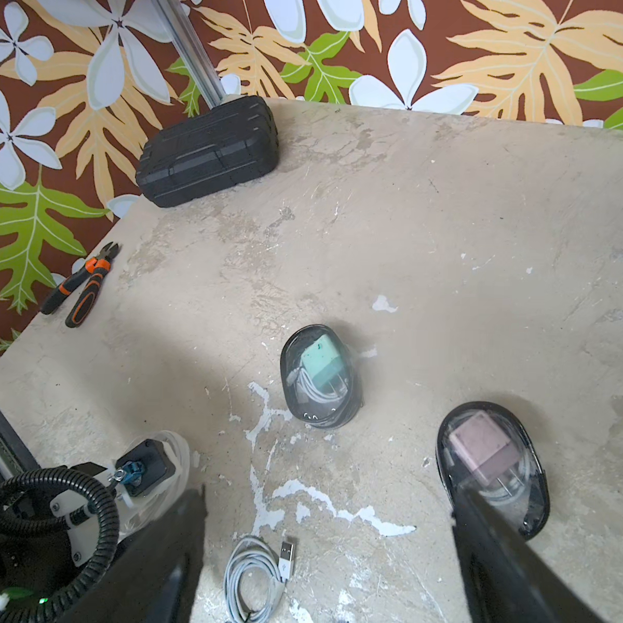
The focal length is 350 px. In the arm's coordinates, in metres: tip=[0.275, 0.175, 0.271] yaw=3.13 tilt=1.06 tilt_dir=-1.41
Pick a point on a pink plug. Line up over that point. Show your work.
Pink plug: pixel (480, 450)
Going straight down, the gripper lands at: (414, 541)
Offset right in the picture ~ 0.064 m
Offset up in the picture ~ 0.060 m
Picture right, in the arm's axes = (cos(yaw), sin(yaw)) = (cos(3.13), sin(3.13)) = (-1.000, 0.012)
Picture up, in the arm's axes = (-sin(yaw), cos(yaw)) = (-0.012, -1.000)
Move = offset right * picture right + offset up * picture up = 0.064 * (-1.000, 0.012) + 0.060 * (-0.012, -1.000) = (-0.065, -0.059) m
Goal = tip + move = (0.275, 0.175) + (-0.065, -0.059) = (0.210, 0.116) m
Distance to move = sqrt((-0.065)**2 + (-0.059)**2) = 0.088 m
Lined up to begin with (within 0.02 m)? 0.088 >= 0.02, so no
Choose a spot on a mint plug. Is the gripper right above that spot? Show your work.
Mint plug: pixel (320, 361)
Going straight down, the gripper lands at: (414, 541)
Offset right in the picture ~ -0.078 m
Offset up in the picture ~ 0.152 m
Picture right, in the arm's axes = (cos(yaw), sin(yaw)) = (cos(3.13), sin(3.13)) = (-1.000, 0.012)
Picture up, in the arm's axes = (-sin(yaw), cos(yaw)) = (-0.012, -1.000)
Move = offset right * picture right + offset up * picture up = -0.078 * (-1.000, 0.012) + 0.152 * (-0.012, -1.000) = (0.076, -0.153) m
Goal = tip + move = (0.275, 0.175) + (0.076, -0.153) = (0.351, 0.022) m
Distance to move = sqrt(0.076**2 + (-0.153)**2) = 0.171 m
Lined up (within 0.02 m)? 0.171 >= 0.02, so no
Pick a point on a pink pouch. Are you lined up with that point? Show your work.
Pink pouch: pixel (531, 512)
Going straight down, the gripper lands at: (414, 541)
Offset right in the picture ~ 0.092 m
Offset up in the picture ~ 0.017 m
Picture right, in the arm's axes = (cos(yaw), sin(yaw)) = (cos(3.13), sin(3.13)) = (-1.000, 0.012)
Picture up, in the arm's axes = (-sin(yaw), cos(yaw)) = (-0.012, -1.000)
Move = offset right * picture right + offset up * picture up = 0.092 * (-1.000, 0.012) + 0.017 * (-0.012, -1.000) = (-0.092, -0.016) m
Goal = tip + move = (0.275, 0.175) + (-0.092, -0.016) = (0.183, 0.159) m
Distance to move = sqrt((-0.092)**2 + (-0.016)**2) = 0.093 m
Lined up (within 0.02 m)? 0.093 >= 0.02, so no
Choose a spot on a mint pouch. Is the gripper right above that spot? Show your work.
Mint pouch: pixel (332, 421)
Going straight down, the gripper lands at: (414, 541)
Offset right in the picture ~ -0.067 m
Offset up in the picture ~ 0.093 m
Picture right, in the arm's axes = (cos(yaw), sin(yaw)) = (cos(3.13), sin(3.13)) = (-1.000, 0.012)
Picture up, in the arm's axes = (-sin(yaw), cos(yaw)) = (-0.012, -1.000)
Move = offset right * picture right + offset up * picture up = -0.067 * (-1.000, 0.012) + 0.093 * (-0.012, -1.000) = (0.066, -0.094) m
Goal = tip + move = (0.275, 0.175) + (0.066, -0.094) = (0.341, 0.081) m
Distance to move = sqrt(0.066**2 + (-0.094)**2) = 0.115 m
Lined up (within 0.02 m)? 0.115 >= 0.02, so no
